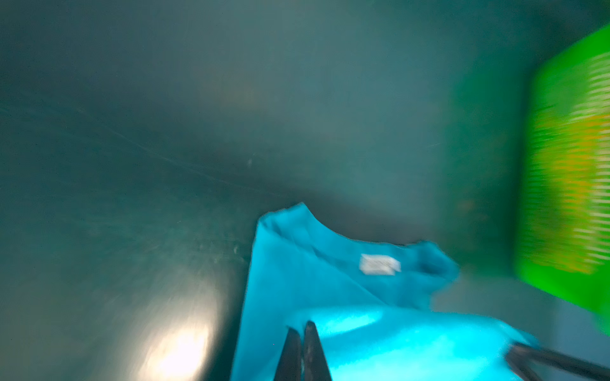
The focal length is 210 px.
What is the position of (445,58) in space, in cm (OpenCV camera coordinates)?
(16.5, -15.0, 24.6)

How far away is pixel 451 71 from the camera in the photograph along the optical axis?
0.823 ft

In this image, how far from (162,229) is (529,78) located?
48.9 cm

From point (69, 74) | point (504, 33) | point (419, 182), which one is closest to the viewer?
point (69, 74)

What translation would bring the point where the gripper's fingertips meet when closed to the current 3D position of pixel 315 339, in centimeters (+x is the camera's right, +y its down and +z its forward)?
(0.6, -0.1, -1.5)

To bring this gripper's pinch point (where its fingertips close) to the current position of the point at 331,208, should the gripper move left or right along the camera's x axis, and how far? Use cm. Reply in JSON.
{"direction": "right", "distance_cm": 2.9}

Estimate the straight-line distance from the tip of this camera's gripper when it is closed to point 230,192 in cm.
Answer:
11.0

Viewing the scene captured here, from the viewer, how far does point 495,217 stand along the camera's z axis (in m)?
0.297

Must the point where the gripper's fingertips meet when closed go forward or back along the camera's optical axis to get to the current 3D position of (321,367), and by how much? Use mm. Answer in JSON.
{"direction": "back", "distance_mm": 28}

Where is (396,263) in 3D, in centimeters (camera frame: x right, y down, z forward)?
(10.2, 6.7, 22.9)

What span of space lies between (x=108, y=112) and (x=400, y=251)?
0.275 metres

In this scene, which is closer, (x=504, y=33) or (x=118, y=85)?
(x=118, y=85)

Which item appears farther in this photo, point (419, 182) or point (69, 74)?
point (419, 182)

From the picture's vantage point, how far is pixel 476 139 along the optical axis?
274 millimetres

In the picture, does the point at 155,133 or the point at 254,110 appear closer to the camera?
the point at 155,133

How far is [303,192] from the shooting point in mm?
193

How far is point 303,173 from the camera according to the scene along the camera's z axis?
19.2 cm

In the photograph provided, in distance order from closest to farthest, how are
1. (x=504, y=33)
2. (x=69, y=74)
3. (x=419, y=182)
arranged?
(x=69, y=74), (x=419, y=182), (x=504, y=33)

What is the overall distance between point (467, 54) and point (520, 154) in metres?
0.163

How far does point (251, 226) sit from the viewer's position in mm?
179

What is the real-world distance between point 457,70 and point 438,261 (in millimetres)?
213

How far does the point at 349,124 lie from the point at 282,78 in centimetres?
7.4

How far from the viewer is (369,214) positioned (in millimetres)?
220

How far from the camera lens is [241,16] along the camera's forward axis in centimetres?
16.7

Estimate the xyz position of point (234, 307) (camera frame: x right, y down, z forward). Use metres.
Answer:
(-0.056, 0.086, 0.178)

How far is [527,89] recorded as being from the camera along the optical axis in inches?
12.05

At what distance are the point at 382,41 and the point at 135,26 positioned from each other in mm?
209
